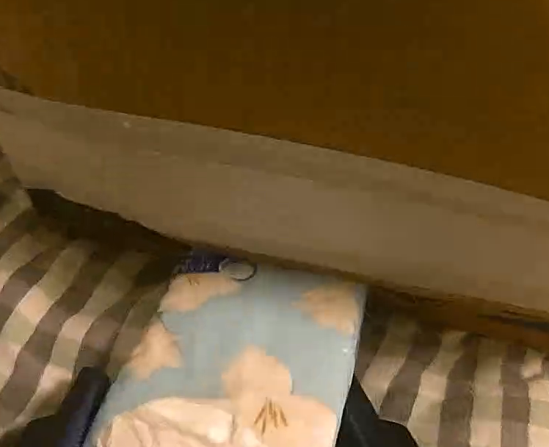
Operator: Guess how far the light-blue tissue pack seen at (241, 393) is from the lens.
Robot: 3.7 inches
